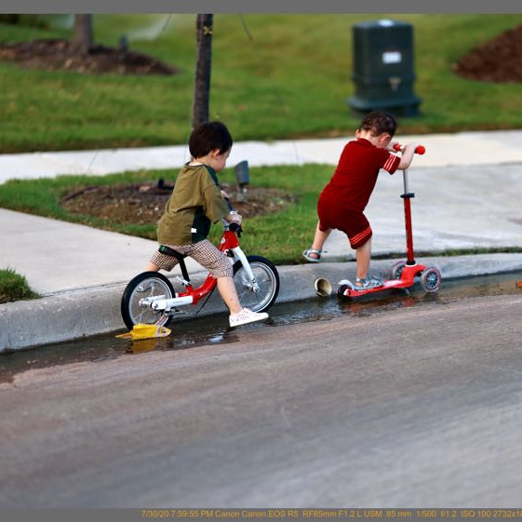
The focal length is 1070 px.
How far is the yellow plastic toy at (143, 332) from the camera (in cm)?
714.1
